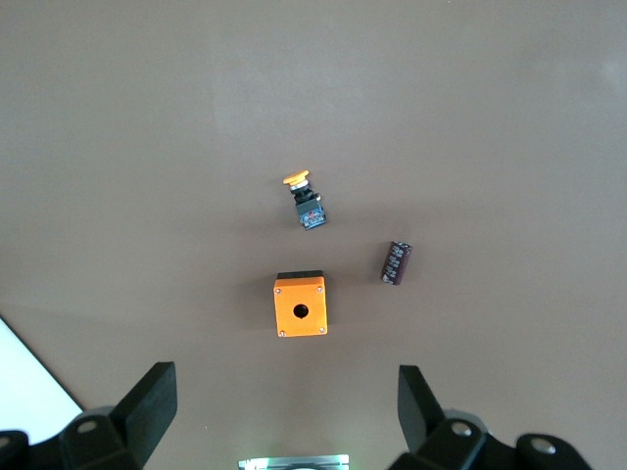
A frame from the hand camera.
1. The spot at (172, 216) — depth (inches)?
22.3 inches.
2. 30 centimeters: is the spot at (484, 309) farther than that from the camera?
Yes.
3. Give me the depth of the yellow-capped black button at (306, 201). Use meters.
0.541 meters.
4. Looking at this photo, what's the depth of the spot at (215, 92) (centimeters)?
52.4 centimeters.
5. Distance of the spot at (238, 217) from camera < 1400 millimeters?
Yes.
